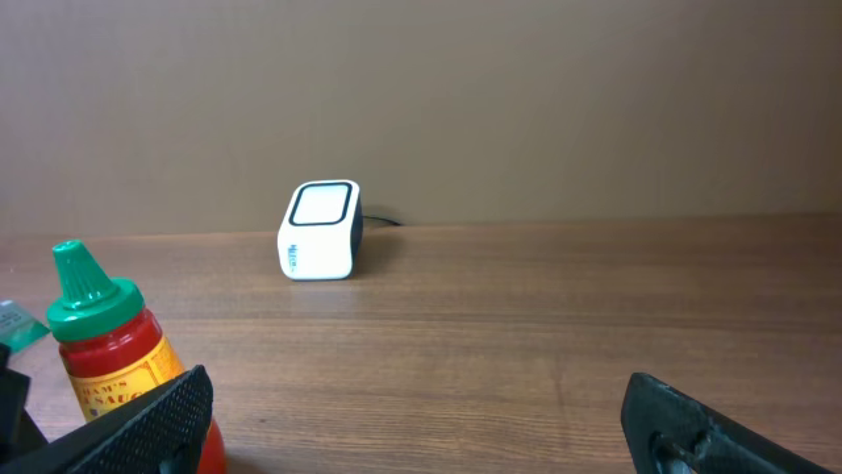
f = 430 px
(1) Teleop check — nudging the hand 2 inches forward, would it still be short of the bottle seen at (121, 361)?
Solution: yes
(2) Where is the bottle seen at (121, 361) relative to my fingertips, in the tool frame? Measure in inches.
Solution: The fingertips will meet the bottle seen at (121, 361) after a gripper-frame move of 5.8 inches left, 2.9 inches down and 3.7 inches forward.
